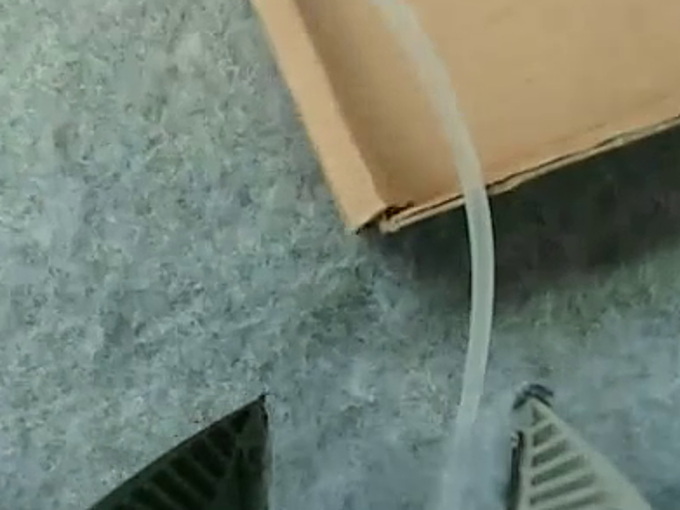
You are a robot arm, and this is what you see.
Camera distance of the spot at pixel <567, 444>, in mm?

104 mm

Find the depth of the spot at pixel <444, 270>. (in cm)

15.1 cm

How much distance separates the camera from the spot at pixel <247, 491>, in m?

0.120 m

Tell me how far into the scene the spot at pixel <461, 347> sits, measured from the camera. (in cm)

15.1 cm

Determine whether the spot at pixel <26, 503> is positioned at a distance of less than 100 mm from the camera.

no

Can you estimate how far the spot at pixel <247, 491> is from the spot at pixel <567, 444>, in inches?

1.9 in

